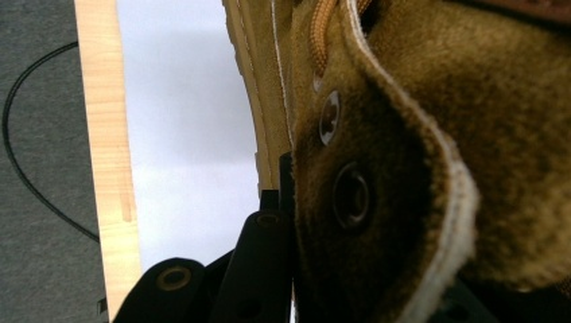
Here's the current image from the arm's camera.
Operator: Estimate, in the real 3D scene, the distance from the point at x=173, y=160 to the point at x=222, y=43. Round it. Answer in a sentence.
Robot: I get 14 centimetres.
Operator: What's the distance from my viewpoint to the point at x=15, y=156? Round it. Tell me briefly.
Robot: 86 centimetres, roughly.
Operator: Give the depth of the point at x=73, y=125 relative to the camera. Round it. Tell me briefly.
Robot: 87 centimetres or so.
